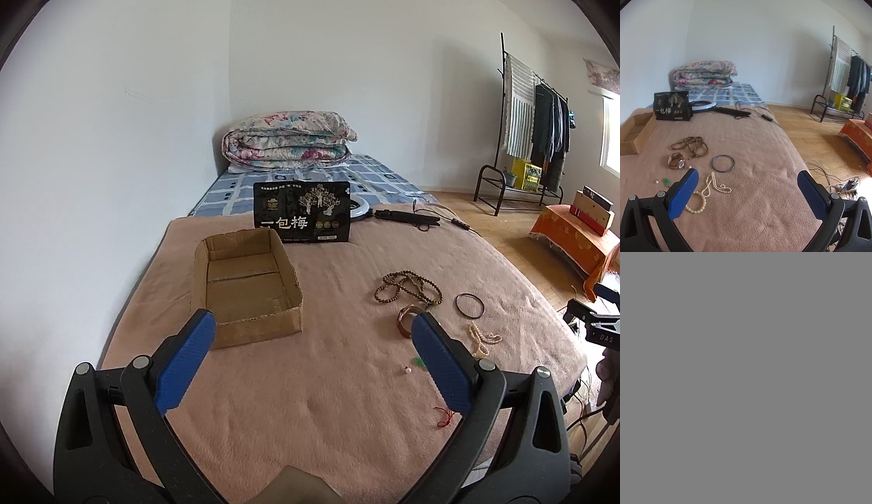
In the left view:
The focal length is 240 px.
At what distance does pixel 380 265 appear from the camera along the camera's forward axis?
51.6cm

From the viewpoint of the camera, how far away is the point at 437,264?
0.515 meters

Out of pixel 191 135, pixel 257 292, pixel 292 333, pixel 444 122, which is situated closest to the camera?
pixel 292 333

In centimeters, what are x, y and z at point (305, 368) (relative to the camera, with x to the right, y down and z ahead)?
(-0.7, 17.8, 31.0)

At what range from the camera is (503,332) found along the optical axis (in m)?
0.323

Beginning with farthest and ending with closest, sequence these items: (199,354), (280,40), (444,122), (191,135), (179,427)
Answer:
(444,122) > (280,40) > (191,135) > (179,427) > (199,354)

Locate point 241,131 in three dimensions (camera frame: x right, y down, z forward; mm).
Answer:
(-356, -582, 1108)

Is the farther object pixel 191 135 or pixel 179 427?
pixel 191 135

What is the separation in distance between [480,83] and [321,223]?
2.327 m

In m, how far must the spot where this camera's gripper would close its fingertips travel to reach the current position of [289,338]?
0.253

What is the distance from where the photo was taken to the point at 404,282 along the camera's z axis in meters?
0.464

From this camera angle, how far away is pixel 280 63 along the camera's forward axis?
1.318 metres

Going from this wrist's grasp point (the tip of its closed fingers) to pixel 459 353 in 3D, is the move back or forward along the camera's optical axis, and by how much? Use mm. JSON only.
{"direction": "back", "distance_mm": 56}

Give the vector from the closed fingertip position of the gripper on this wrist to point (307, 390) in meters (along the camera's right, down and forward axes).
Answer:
(-0.004, 0.162, 0.150)

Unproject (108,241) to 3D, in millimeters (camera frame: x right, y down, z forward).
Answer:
(-411, -6, 356)

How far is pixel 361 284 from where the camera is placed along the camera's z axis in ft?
1.528

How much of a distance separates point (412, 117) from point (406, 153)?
12.39 inches

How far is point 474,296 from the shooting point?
0.413 m

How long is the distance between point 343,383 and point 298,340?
0.100m

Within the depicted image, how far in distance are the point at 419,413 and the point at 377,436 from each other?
0.066 m

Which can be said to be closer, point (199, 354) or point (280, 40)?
point (199, 354)

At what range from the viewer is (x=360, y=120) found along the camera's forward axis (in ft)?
5.322

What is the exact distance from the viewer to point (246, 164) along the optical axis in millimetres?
1215

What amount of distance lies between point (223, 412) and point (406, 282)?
16.08 inches

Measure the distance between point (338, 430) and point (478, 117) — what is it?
100.54 inches

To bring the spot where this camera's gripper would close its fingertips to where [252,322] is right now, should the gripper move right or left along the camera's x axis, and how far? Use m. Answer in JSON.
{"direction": "left", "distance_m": 0.080}

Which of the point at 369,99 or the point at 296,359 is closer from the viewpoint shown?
the point at 296,359
